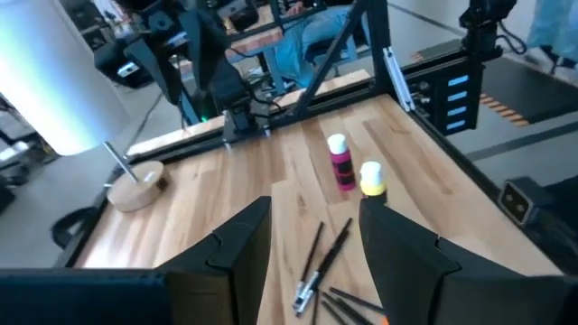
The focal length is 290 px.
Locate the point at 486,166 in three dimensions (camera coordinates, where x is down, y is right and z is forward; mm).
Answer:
(9, 1016, 1506)

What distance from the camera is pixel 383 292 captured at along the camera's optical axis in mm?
86

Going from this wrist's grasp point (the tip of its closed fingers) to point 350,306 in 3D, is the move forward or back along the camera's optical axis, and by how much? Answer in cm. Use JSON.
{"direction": "forward", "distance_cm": 24.1}

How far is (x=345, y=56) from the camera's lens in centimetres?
226.1

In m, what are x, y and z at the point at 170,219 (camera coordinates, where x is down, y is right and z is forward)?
(0.110, -0.241, 0.584)

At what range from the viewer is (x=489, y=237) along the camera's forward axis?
0.365m

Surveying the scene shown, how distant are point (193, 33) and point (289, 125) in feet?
1.505

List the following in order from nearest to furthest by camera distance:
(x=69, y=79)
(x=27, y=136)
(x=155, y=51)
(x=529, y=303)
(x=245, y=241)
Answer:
1. (x=529, y=303)
2. (x=245, y=241)
3. (x=155, y=51)
4. (x=69, y=79)
5. (x=27, y=136)

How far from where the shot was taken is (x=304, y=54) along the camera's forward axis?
216.8 cm

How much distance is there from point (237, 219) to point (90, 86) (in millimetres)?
578

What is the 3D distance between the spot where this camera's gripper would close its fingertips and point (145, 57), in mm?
280

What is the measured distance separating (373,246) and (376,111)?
2.018ft

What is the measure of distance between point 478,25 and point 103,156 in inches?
139.87

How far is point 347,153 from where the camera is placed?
1.510ft

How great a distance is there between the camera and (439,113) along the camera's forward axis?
74.6 centimetres

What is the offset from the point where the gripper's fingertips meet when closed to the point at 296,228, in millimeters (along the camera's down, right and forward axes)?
(84, -1, 361)

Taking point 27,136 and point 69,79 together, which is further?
point 27,136

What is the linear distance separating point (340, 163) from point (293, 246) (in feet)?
0.481

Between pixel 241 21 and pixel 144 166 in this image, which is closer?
pixel 241 21

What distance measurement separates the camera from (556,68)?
1.960m

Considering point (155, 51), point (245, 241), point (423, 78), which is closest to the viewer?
point (245, 241)

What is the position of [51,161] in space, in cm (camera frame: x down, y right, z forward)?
(-4.6, -293.5, 355.3)

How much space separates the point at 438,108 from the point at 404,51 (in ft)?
7.966

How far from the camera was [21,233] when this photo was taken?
8.061 feet

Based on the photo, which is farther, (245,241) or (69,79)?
(69,79)

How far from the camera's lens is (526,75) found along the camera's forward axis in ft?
6.650

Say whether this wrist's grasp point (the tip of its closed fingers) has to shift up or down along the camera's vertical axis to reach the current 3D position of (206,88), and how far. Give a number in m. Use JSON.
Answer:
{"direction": "up", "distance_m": 0.094}
